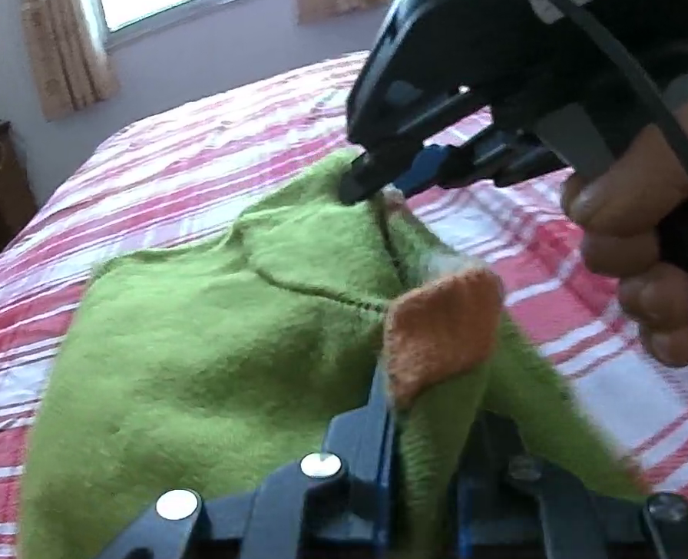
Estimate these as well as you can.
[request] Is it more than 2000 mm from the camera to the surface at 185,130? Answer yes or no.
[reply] No
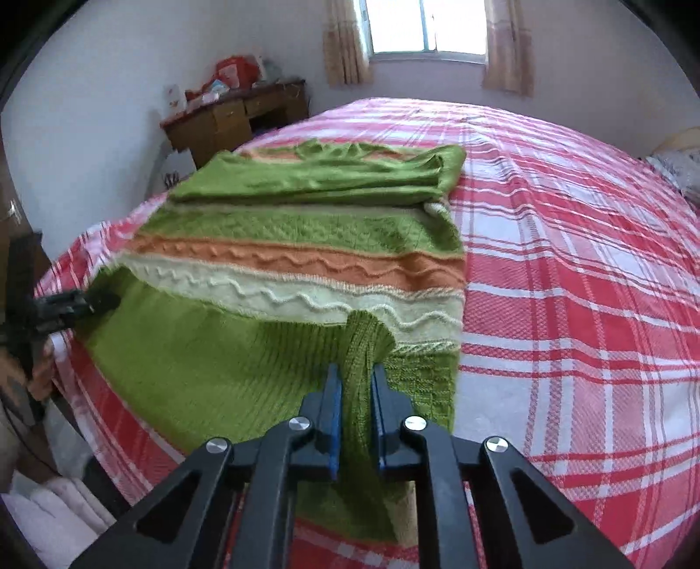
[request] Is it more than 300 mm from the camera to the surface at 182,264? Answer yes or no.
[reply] No
